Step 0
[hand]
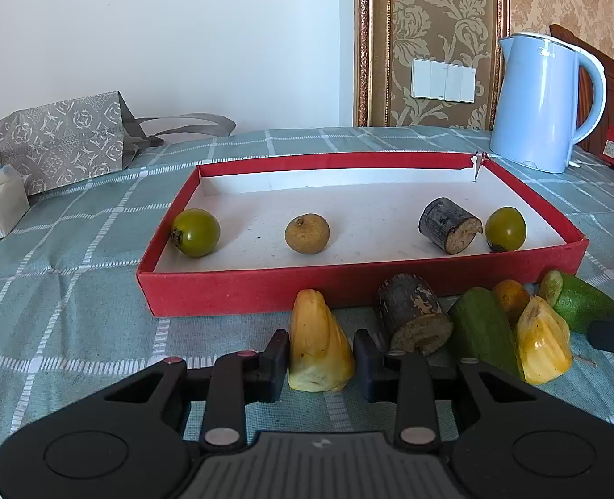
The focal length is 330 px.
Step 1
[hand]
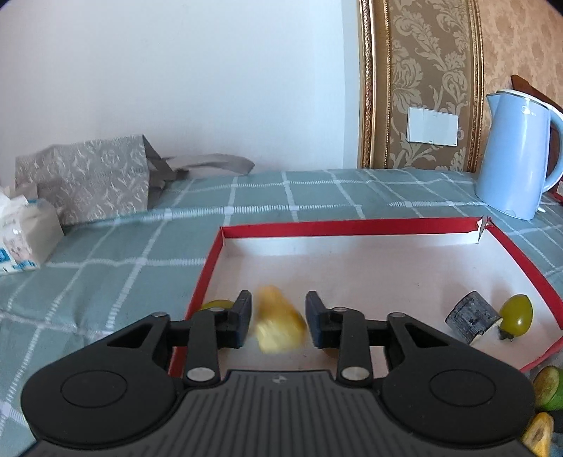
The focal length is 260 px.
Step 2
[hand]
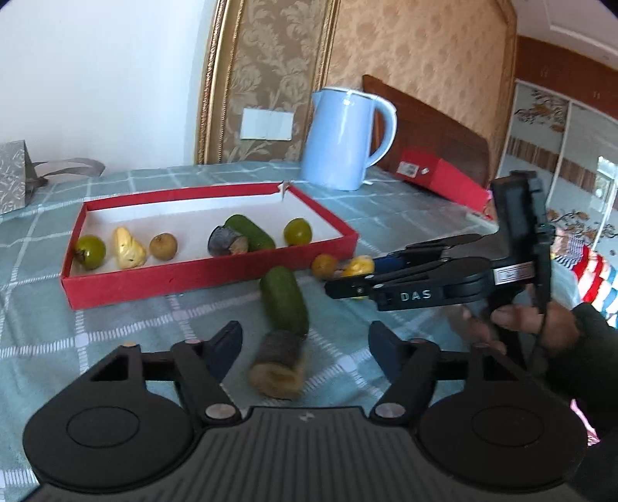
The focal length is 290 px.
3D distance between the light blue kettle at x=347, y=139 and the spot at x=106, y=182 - 52.2 centimetres
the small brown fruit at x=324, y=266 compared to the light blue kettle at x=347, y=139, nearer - the small brown fruit
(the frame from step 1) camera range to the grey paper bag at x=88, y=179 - 32.9 centimetres
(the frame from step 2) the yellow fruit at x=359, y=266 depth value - 26.1 centimetres
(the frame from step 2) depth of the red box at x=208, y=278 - 24.9 centimetres
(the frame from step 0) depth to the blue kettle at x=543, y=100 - 39.8 centimetres
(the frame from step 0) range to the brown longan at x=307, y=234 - 22.1 centimetres
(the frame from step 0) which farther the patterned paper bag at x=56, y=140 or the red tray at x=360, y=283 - the patterned paper bag
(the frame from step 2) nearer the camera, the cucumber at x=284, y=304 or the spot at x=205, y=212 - the cucumber at x=284, y=304
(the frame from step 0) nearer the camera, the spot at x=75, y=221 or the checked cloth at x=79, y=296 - the checked cloth at x=79, y=296
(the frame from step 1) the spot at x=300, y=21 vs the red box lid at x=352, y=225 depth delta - 22.6 centimetres
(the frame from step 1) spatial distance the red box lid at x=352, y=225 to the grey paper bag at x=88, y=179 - 38.7 centimetres
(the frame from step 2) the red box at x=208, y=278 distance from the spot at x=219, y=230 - 5.7 centimetres
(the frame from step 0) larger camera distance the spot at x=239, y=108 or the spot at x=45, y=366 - the spot at x=239, y=108
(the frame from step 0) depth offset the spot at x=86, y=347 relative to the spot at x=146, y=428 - 10.6 centimetres
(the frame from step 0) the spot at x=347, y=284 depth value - 17.9 centimetres
